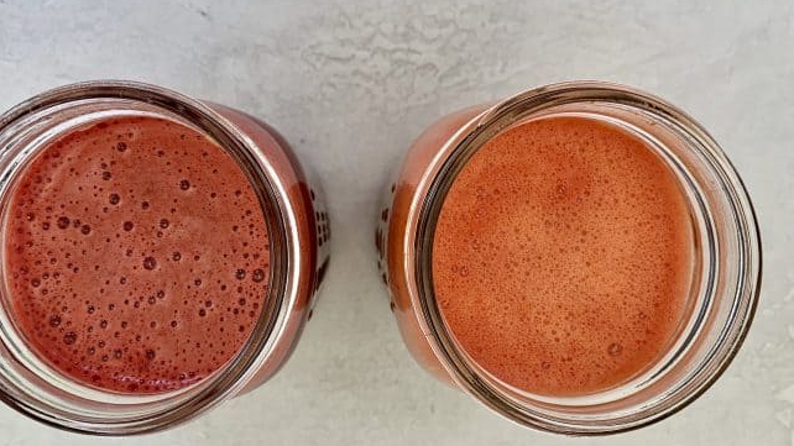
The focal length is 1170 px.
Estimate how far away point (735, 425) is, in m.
0.306
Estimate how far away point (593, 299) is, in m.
0.267
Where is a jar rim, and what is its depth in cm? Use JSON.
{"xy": [150, 404], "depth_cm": 25.1}
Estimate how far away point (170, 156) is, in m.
0.264
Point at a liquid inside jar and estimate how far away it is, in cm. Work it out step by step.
Pixel: (565, 256)
Edges: (555, 394), (575, 115)
Span in pixels = √((575 - 555)² + (394 - 115)²) = 280 px
Real span ≈ 6.3 cm
Distance from the camera = focal length × real span / span in pixels = 1170 × 6.3 / 280 = 26.3 cm
